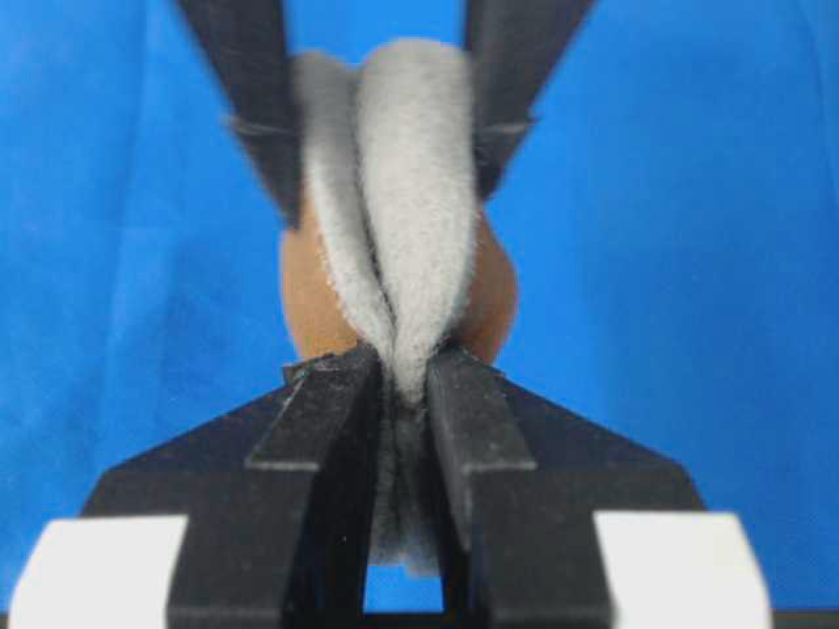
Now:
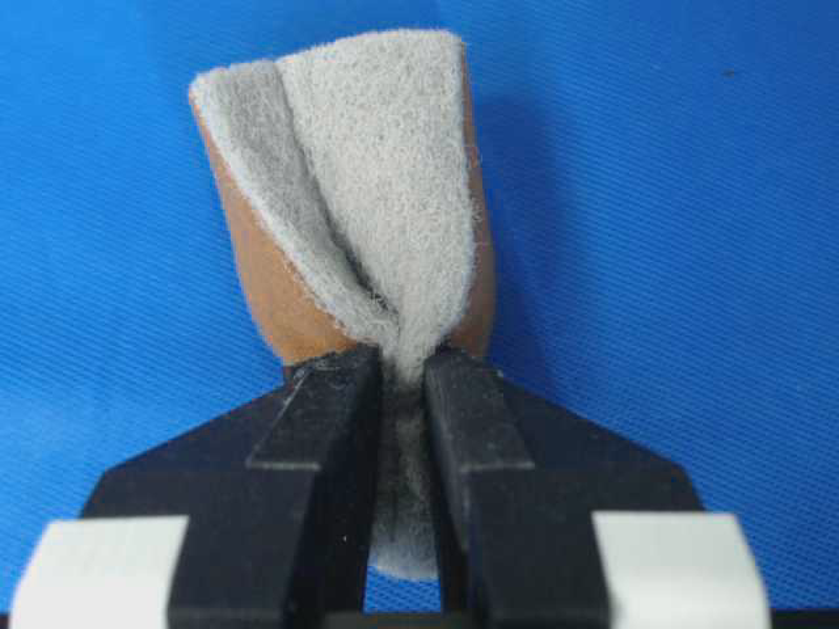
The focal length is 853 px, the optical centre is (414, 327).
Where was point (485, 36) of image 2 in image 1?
out of view
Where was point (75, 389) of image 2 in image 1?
hidden
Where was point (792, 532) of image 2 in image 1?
out of view
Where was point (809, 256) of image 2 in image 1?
out of view
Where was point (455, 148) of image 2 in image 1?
moved
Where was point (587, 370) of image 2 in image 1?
out of view
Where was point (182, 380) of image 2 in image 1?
hidden
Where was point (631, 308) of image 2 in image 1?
out of view
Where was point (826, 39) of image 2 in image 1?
out of view
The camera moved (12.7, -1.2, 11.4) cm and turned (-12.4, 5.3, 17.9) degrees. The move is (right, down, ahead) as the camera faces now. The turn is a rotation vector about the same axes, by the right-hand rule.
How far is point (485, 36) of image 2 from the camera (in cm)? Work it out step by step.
Match in image 1: out of view, so can't triangulate
Depth: about 20.3 cm
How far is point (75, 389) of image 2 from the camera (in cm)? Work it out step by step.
Match in image 1: hidden, so can't triangulate
Depth: about 18.5 cm
